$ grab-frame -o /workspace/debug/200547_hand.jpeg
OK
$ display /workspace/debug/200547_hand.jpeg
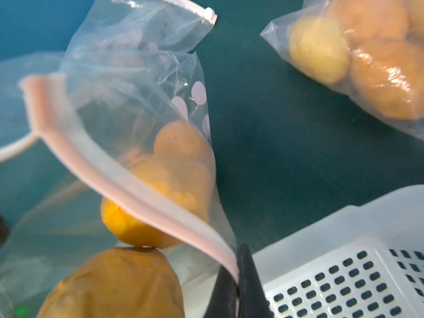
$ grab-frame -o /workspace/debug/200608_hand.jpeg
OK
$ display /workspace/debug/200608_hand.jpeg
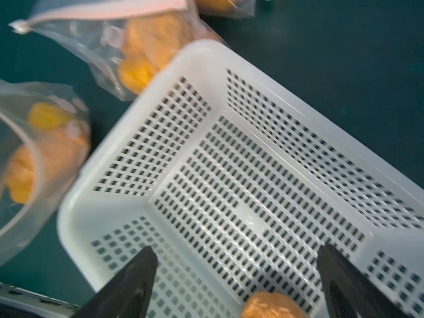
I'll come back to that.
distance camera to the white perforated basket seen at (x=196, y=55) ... 22.7 cm
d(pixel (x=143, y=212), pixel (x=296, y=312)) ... 23.9 cm
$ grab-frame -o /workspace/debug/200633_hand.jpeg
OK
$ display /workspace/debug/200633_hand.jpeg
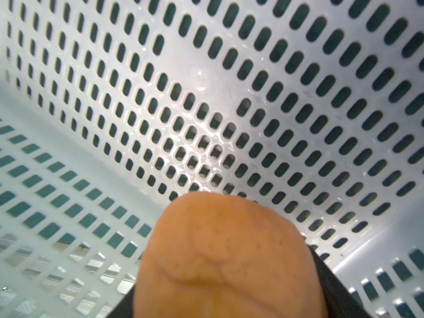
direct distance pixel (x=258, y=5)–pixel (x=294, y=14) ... 1.9 cm
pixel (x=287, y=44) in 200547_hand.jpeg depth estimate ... 22.7 cm
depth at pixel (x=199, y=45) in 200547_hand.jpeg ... 31.4 cm
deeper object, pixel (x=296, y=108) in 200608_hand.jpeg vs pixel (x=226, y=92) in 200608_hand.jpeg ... pixel (x=226, y=92) in 200608_hand.jpeg
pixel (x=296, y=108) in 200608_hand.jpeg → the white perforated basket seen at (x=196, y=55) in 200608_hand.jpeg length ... 13.0 cm
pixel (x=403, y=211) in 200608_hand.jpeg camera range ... 17.0 cm
